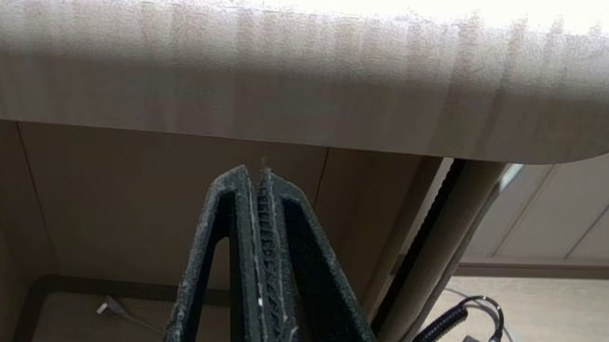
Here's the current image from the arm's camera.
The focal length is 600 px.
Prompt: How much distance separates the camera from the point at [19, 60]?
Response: Around 0.21 m.

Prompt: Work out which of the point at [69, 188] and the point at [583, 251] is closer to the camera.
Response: The point at [69, 188].

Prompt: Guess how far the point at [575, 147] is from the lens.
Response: Around 0.25 m.

